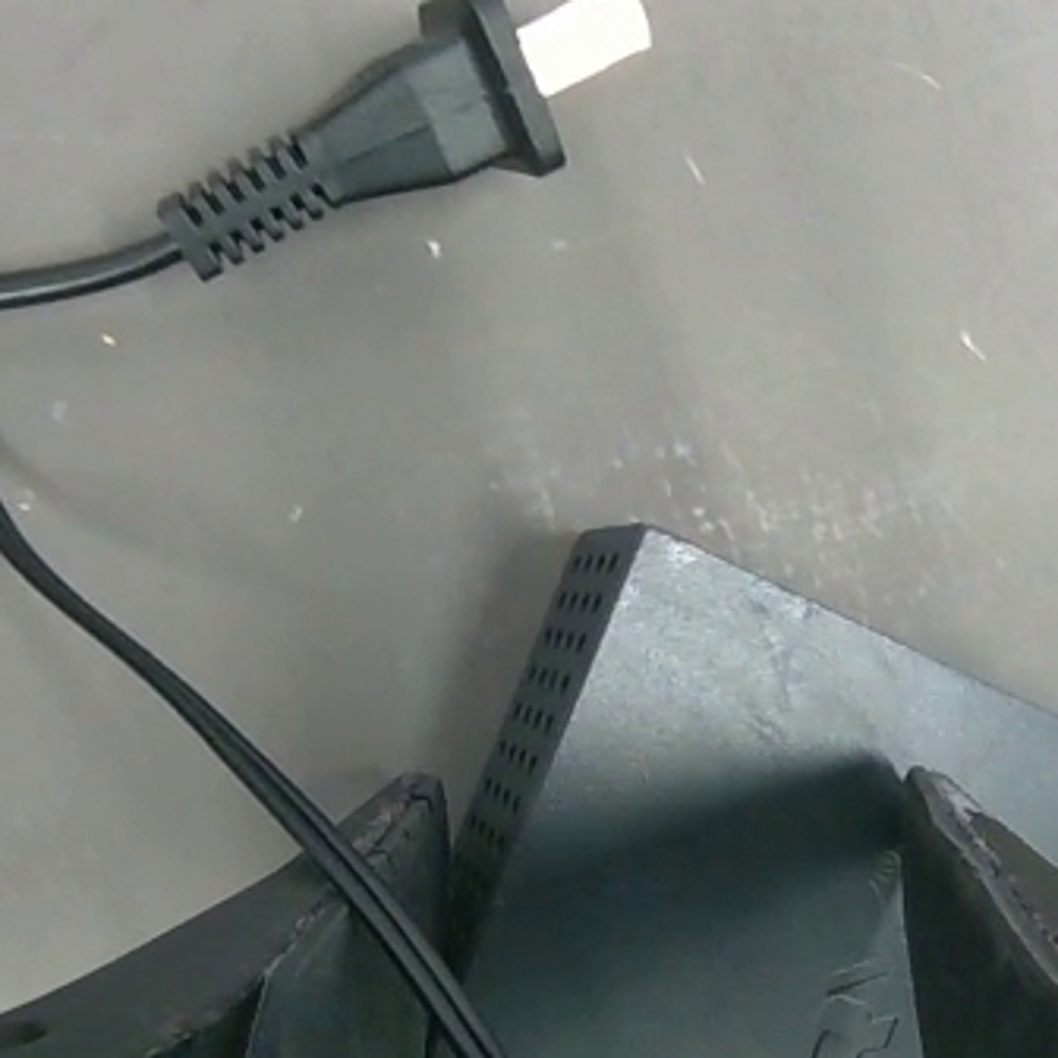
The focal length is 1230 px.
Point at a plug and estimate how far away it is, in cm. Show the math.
Pixel: (455, 105)
Edge pixels: (217, 170), (650, 36)
Apparent size = √((650 - 217)² + (170 - 36)²) = 453 px
Real size ≈ 5.0 cm
Depth = focal length × real size / apparent size = 1230 × 5.0 / 453 = 13.6 cm
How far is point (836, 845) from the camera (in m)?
0.15
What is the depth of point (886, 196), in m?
0.17
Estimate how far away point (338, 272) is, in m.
0.15
